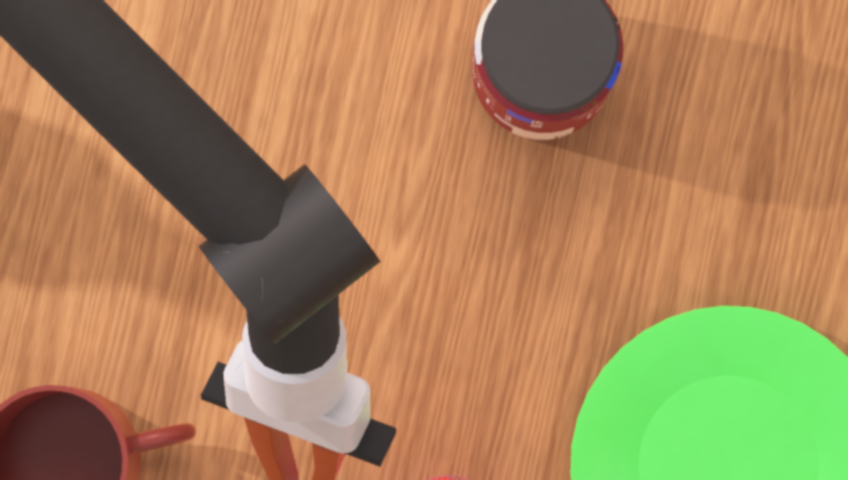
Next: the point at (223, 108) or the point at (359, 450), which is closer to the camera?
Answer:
point at (359, 450)
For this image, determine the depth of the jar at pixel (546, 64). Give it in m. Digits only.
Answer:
1.68
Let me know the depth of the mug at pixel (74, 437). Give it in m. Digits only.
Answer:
1.80
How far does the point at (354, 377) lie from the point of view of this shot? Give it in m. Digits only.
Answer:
1.42
